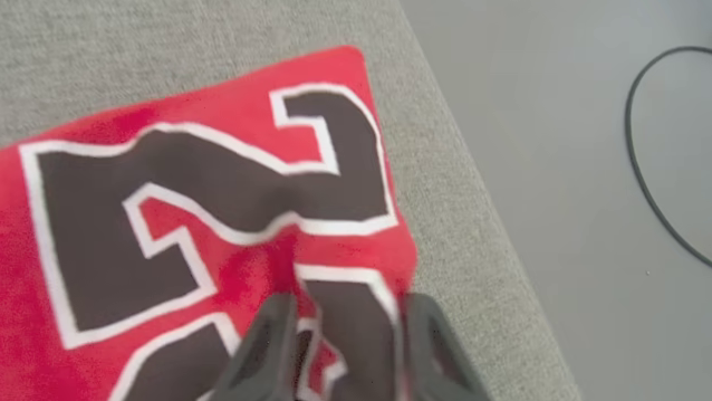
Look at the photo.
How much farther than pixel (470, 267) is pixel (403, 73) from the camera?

30 mm

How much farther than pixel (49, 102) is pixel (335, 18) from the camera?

58 mm

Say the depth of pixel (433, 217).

197 mm

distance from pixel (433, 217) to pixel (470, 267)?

22 mm

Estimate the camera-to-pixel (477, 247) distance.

197 mm

